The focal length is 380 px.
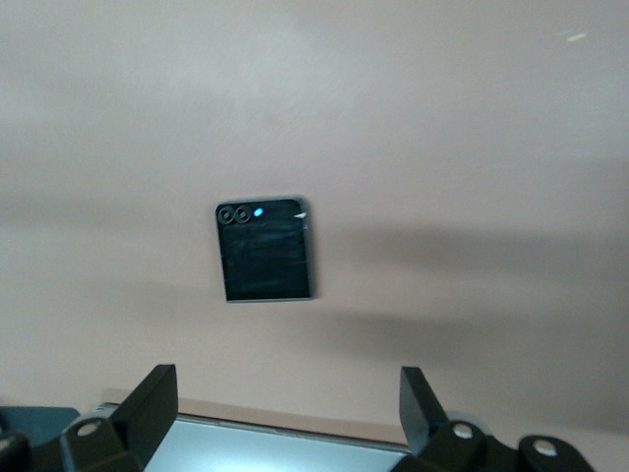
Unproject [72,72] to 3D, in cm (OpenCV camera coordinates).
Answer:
(-19.8, -13.4, 30.5)

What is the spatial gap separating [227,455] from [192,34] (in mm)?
356

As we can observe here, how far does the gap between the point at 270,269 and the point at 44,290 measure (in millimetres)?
217

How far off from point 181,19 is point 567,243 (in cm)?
33.6

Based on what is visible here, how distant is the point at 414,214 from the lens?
0.291m

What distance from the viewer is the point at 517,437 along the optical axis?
31.5cm

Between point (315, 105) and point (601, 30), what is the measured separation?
0.647 feet

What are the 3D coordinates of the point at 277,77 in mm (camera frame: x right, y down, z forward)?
(-30, -120, 285)

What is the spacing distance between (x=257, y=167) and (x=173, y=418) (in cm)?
19.7

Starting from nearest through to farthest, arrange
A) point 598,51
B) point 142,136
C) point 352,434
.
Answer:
1. point 598,51
2. point 142,136
3. point 352,434

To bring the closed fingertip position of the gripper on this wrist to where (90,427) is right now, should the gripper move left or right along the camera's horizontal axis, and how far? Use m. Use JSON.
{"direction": "left", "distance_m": 0.053}

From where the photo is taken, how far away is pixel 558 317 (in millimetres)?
292

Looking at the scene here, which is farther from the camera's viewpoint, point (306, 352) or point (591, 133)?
point (306, 352)

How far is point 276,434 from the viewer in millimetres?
333

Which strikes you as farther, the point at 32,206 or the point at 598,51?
the point at 32,206

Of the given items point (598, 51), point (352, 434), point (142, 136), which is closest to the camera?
point (598, 51)

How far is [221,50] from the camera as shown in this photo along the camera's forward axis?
28.6cm

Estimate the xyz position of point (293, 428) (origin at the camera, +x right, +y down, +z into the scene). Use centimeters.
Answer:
(-2.1, 17.0, 33.8)

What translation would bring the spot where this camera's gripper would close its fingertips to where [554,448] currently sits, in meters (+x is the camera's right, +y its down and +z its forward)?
(0.070, -0.007, -0.070)

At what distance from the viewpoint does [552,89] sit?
262 mm

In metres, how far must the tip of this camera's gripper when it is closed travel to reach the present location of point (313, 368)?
0.171

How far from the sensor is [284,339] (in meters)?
0.325

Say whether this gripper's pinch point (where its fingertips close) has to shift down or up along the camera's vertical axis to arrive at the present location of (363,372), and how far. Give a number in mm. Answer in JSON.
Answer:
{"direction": "down", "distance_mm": 54}

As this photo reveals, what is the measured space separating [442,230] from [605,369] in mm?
169

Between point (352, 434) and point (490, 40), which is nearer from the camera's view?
point (490, 40)

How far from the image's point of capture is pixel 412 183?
286 mm

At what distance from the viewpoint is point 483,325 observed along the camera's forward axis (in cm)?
30.0
